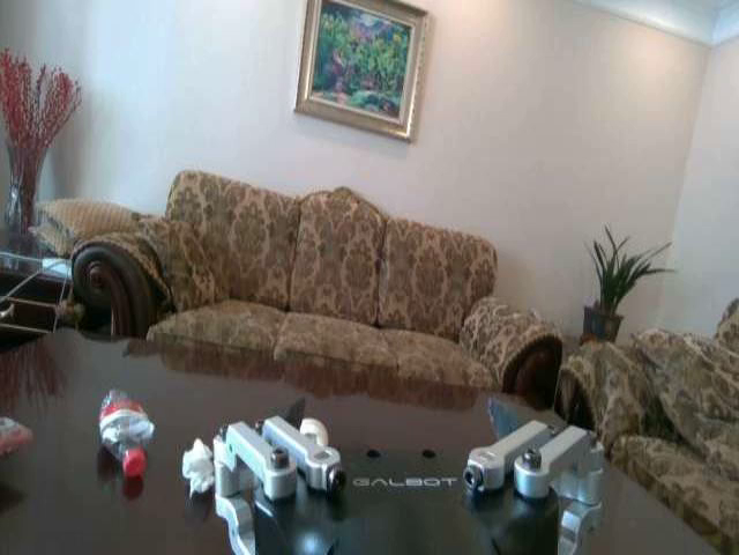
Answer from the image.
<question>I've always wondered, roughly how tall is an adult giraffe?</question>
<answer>An adult giraffe usually stands about 4.5 to 5.5 metres tall.</answer>
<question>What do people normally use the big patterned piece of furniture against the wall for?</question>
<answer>Sitting and relaxing</answer>
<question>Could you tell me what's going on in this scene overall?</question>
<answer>This is a living room with ornate patterned seating, a framed colourful painting on a pale wall, and some plants for decoration. In front is a dark, shiny table with a crumpled plastic bottle and a wad of white material on it. Metallic gripper parts reach into view along the bottom edge.</answer>
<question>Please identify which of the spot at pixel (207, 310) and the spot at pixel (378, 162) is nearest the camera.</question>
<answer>The spot at pixel (207, 310)</answer>
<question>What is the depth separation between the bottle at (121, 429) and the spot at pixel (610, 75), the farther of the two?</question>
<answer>~2.15 m</answer>
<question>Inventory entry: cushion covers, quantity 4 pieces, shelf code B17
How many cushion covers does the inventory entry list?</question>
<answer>The entry lists 4 pieces.</answer>
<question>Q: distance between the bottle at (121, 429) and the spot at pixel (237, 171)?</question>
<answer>~2.04 m</answer>
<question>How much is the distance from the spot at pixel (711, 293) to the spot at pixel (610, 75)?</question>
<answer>~1.44 m</answer>
